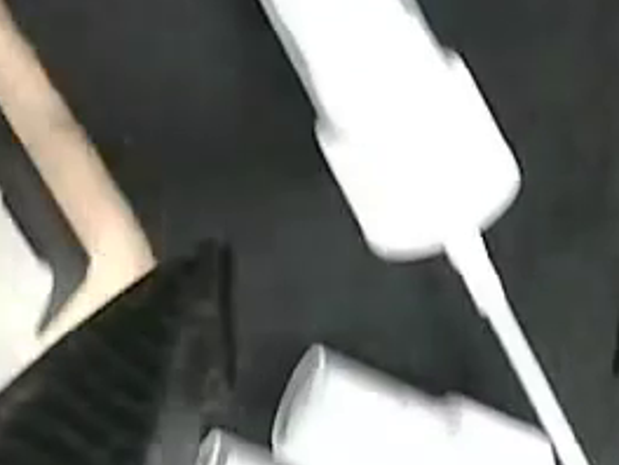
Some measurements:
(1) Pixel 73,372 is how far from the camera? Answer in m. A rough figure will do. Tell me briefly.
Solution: The distance between the lens and pixel 73,372 is 0.11 m.
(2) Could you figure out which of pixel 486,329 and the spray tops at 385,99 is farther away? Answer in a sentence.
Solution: Seen from the camera, of pixel 486,329 and the spray tops at 385,99 the further one is pixel 486,329.
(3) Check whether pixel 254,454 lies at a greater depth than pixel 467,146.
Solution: yes
